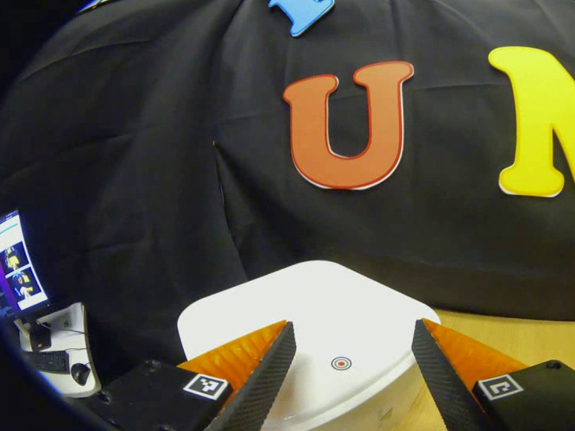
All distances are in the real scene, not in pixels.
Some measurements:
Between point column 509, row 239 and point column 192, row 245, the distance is 0.81 m.
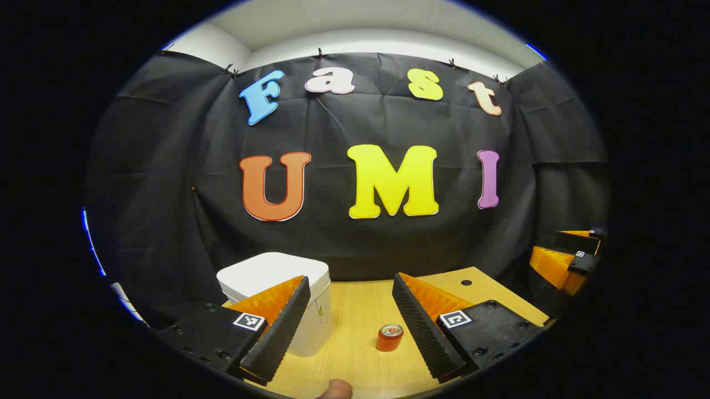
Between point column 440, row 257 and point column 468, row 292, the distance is 0.23 m.
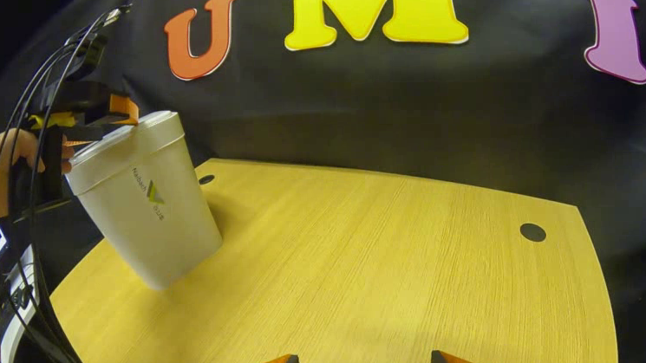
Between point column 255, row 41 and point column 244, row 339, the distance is 0.67 m.
